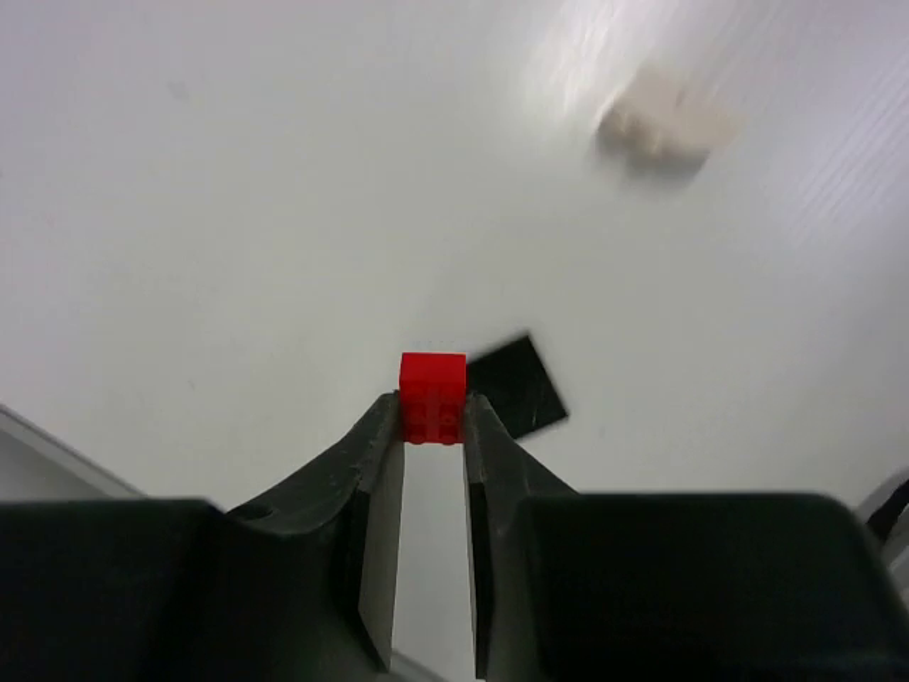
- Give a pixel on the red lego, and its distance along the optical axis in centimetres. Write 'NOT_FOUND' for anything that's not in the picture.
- (x=432, y=397), 13.5 centimetres
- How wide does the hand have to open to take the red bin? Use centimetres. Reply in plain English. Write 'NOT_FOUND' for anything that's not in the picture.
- NOT_FOUND
